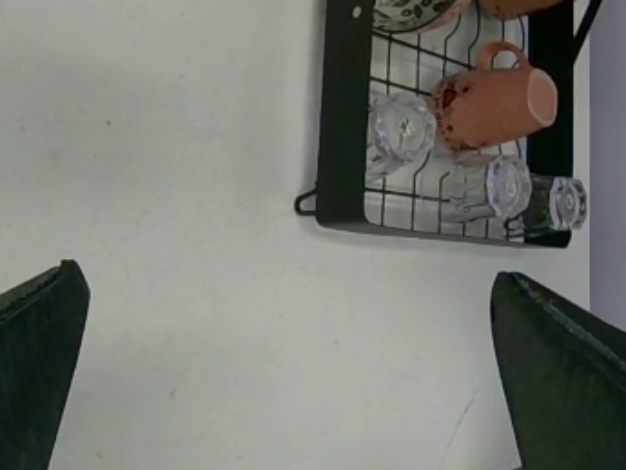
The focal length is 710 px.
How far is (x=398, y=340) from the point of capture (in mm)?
613

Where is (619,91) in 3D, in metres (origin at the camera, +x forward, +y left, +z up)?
(0.856, -0.375, 0.175)

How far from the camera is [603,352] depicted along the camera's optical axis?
0.320ft

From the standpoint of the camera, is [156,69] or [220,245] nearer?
[156,69]

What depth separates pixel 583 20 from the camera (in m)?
0.664

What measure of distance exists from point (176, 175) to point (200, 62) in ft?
0.265

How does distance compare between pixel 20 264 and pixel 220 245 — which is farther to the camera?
pixel 220 245

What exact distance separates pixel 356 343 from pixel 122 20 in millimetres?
305

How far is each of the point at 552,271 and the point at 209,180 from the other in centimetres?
44.8

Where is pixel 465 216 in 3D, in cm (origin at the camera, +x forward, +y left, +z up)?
(59.0, -12.6, 1.6)

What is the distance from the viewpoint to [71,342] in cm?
14.4

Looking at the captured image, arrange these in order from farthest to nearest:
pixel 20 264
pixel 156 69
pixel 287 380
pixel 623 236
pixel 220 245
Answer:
pixel 623 236 > pixel 287 380 > pixel 220 245 > pixel 156 69 > pixel 20 264

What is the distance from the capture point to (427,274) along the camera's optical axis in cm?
63.9

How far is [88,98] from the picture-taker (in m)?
0.433

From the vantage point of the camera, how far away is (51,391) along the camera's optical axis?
0.133 metres

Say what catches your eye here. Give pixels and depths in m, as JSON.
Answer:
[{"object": "dish rack", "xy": [345, 31], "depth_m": 0.508}]

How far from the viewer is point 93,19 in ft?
1.426

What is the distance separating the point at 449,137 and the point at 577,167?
29.1cm
